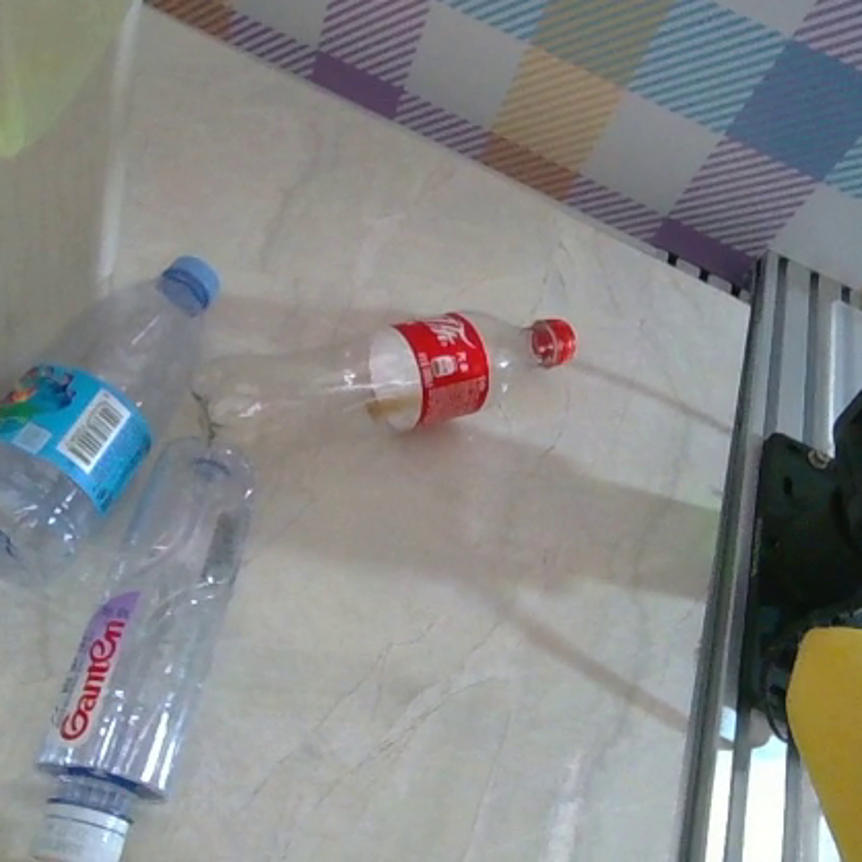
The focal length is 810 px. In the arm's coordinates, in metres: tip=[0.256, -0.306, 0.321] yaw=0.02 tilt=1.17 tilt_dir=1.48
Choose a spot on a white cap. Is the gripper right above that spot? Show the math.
White cap: pixel (75, 832)
Going straight down, the gripper lands: below the picture
Gap right in the picture: about -0.051 m
Gap up in the picture: about 0.027 m
Picture right, in the arm's axes = (cos(yaw), sin(yaw)) = (cos(0.02), sin(0.02)) = (1.000, 0.020)
Picture up, in the arm's axes = (-sin(yaw), cos(yaw)) = (-0.020, 1.000)
Move = gap right * picture right + gap up * picture up = -0.051 * (1.000, 0.020) + 0.027 * (-0.020, 1.000) = (-0.052, 0.026) m
Goal = tip + move = (0.256, -0.306) + (-0.052, 0.026) = (0.204, -0.280) m
Distance to move = sqrt((-0.052)^2 + 0.026^2) = 0.058 m
Lined up (within 0.02 m)? 0.058 >= 0.02, so no
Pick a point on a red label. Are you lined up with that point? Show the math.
Red label: pixel (446, 345)
Going straight down, the gripper lands: below the picture
Gap right in the picture: about 0.096 m
Gap up in the picture: about 0.271 m
Picture right, in the arm's axes = (cos(yaw), sin(yaw)) = (cos(0.02), sin(0.02)) = (1.000, 0.020)
Picture up, in the arm's axes = (-sin(yaw), cos(yaw)) = (-0.020, 1.000)
Move = gap right * picture right + gap up * picture up = 0.096 * (1.000, 0.020) + 0.271 * (-0.020, 1.000) = (0.091, 0.273) m
Goal = tip + move = (0.256, -0.306) + (0.091, 0.273) = (0.347, -0.033) m
Distance to move = sqrt(0.091^2 + 0.273^2) = 0.288 m
Lined up (within 0.02 m)? 0.288 >= 0.02, so no
